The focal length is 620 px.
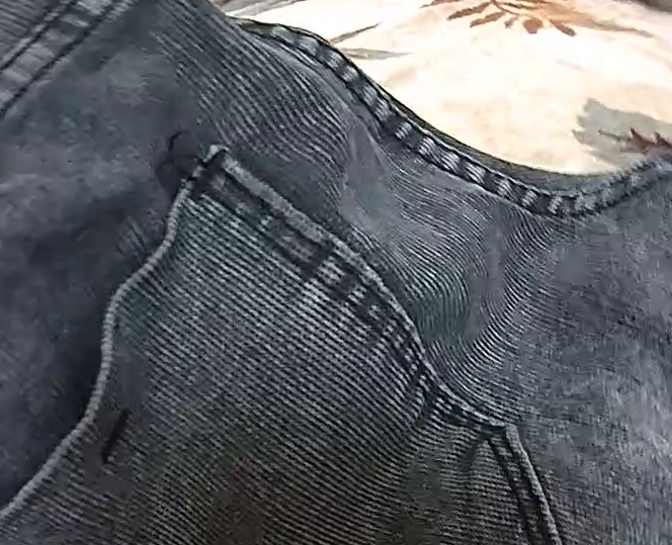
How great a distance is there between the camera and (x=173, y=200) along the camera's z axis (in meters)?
0.130

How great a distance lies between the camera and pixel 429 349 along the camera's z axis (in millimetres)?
137

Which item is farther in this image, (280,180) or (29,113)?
(280,180)

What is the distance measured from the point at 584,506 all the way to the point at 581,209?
0.267 feet

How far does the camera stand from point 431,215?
0.157 meters

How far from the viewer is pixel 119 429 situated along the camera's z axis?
11.5 centimetres

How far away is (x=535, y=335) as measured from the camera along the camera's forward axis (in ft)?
0.468

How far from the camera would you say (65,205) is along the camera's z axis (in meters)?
0.114

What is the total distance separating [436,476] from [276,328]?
0.044 metres

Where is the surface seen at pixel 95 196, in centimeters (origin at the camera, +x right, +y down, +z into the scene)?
(-4.7, -1.7, 11.8)

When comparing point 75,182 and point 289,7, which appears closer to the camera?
point 75,182

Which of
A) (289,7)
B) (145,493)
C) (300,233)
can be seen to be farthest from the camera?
(289,7)

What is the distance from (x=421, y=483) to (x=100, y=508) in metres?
0.065

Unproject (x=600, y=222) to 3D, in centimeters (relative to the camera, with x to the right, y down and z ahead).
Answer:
(6.9, -1.6, 15.4)

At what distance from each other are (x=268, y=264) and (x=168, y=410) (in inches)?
1.45

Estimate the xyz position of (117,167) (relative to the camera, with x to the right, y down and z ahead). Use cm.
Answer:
(-4.4, -2.3, 12.3)

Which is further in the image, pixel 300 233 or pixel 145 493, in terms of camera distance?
pixel 300 233

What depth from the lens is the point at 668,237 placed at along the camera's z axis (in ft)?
0.462

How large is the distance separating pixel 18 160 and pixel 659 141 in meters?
0.227

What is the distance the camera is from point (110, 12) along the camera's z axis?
0.419 ft

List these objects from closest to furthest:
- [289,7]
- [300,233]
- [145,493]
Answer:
[145,493], [300,233], [289,7]

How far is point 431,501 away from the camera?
0.116 m
